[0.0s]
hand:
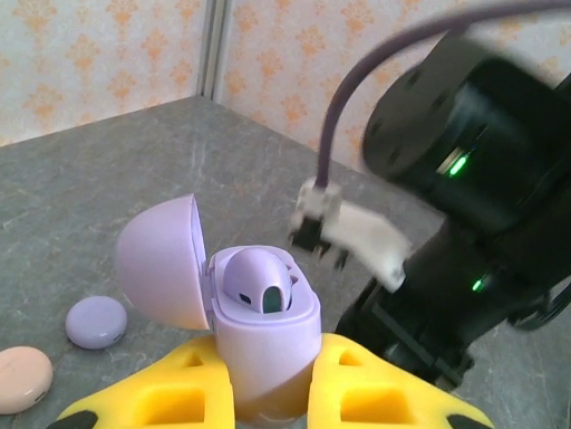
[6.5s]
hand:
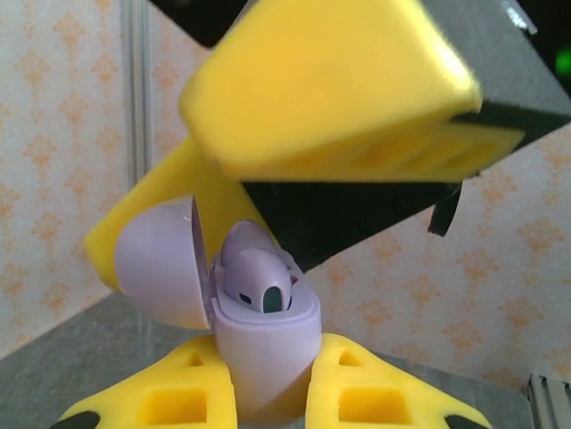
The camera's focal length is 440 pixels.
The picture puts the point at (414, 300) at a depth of 72.7 cm.
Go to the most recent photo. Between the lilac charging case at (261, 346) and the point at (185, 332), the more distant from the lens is the point at (185, 332).
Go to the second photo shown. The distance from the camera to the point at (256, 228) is 9.1 cm.
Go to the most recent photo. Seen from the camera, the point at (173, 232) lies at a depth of 7.7 cm.
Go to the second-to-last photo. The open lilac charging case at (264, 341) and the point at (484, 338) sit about 47.4 cm from each other.
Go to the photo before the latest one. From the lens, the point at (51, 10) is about 56.4 cm away.
